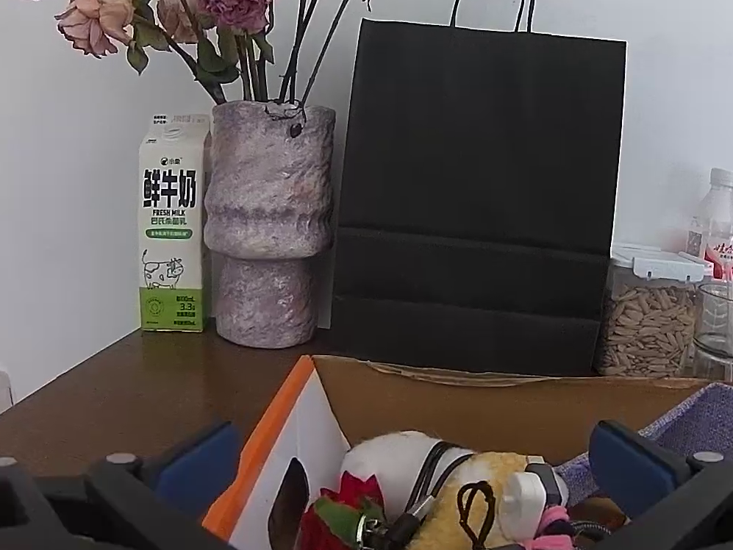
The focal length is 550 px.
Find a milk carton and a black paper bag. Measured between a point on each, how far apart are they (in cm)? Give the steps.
Milk carton: pixel (172, 156), depth ≈ 52.1 cm
Black paper bag: pixel (483, 140), depth ≈ 48.6 cm
Difference across the image ≈ 31.4 cm
Depth difference = 52.1 − 48.6 = 3.5 cm
Total distance = √(difference across the image² + depth difference²) = √(31.4² + 3.5²) = 31.6 cm
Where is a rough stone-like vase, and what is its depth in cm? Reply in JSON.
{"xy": [270, 196], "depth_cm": 49.4}
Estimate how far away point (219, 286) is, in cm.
55.6
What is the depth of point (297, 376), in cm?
30.0
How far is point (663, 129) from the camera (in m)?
0.572
